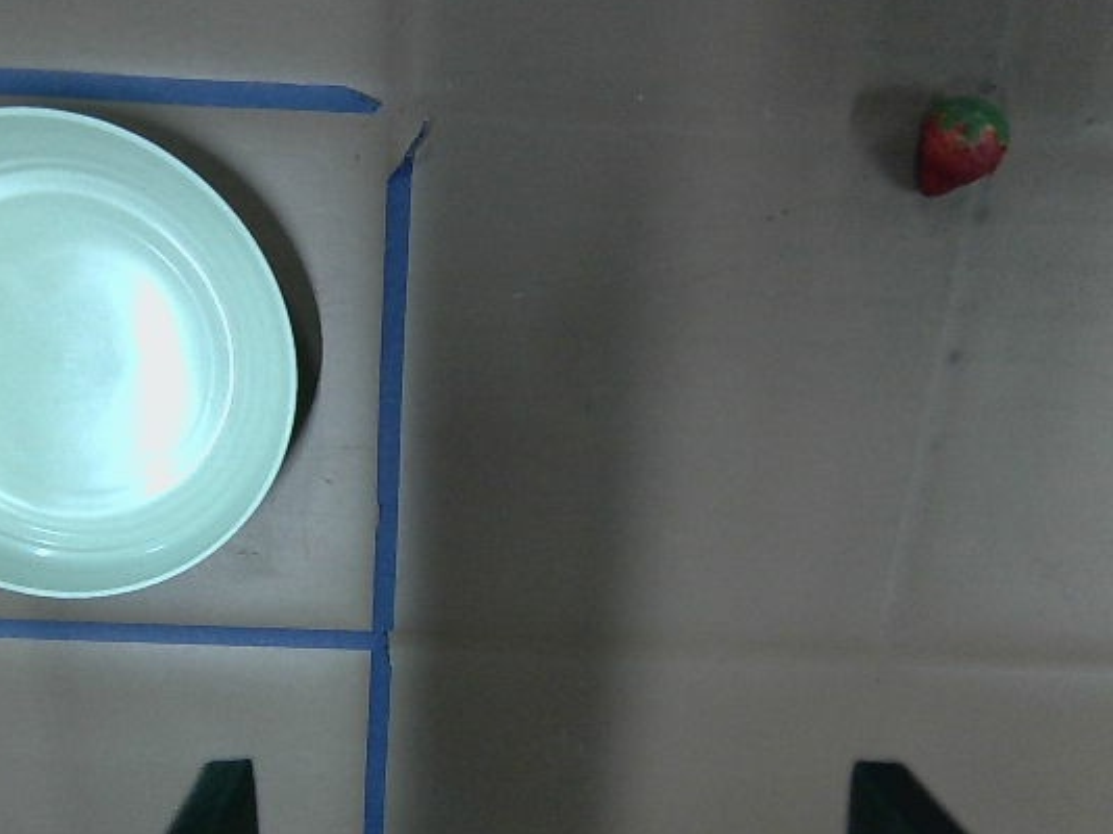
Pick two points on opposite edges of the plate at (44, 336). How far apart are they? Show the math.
True size ≈ 20.2 cm
Opposite edges: (46, 109), (46, 595)
Size in the image = 595 - 109 = 486 px
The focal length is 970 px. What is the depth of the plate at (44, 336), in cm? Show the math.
Depth = focal length * true size / size in the image = 970 * 20.2 / 486 = 40.3 cm
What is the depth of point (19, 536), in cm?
42.9
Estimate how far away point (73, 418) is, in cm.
42.0
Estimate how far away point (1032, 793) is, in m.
0.491
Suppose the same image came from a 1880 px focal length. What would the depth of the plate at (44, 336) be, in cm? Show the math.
Depth = focal length * true size / size in the image = 1880 * 20.2 / 486 = 78.1 cm
